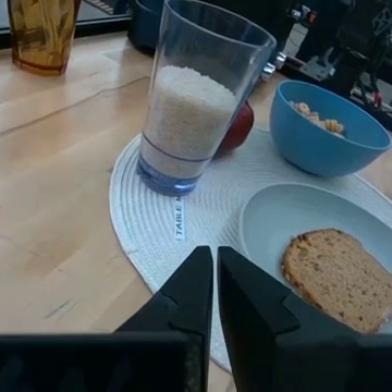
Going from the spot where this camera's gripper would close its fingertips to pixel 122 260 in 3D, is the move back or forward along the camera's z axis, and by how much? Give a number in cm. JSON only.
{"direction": "forward", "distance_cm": 14.2}

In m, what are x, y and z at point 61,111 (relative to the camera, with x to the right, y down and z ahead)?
(-0.142, -0.089, 0.366)

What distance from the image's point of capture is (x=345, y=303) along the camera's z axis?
271 millimetres

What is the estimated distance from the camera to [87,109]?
387 mm

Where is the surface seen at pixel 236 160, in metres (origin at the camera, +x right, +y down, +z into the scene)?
(0.046, -0.041, 0.409)

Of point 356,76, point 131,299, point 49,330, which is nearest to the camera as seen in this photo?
point 49,330

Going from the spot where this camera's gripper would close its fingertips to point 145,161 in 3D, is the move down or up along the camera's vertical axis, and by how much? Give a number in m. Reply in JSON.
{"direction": "up", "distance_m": 0.050}

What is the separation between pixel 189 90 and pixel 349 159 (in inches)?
9.06

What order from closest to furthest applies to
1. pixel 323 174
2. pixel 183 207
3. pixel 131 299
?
pixel 131 299, pixel 183 207, pixel 323 174

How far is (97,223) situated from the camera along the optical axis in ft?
0.880

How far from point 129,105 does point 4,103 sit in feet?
0.458

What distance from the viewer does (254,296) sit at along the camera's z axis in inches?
2.82

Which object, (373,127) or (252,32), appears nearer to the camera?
(252,32)

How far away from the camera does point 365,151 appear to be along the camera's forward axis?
1.269 feet

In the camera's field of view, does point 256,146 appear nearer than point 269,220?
No

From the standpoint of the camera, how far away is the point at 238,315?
79mm

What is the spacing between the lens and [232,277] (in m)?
0.083

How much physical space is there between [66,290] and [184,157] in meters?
0.137

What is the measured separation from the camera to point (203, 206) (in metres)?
0.327

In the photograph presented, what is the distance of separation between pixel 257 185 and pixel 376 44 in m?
0.447

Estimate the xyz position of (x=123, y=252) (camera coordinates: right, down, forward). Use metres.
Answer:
(-0.053, 0.041, 0.257)

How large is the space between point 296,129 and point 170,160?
0.176m

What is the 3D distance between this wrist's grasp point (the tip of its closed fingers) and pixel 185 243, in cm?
17.7

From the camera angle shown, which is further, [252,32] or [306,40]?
[306,40]

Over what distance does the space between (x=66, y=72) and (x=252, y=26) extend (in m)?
0.259

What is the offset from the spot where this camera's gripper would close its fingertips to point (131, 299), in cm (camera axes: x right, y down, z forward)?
(-4.9, 4.8, 12.0)

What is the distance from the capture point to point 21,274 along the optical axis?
21.7cm
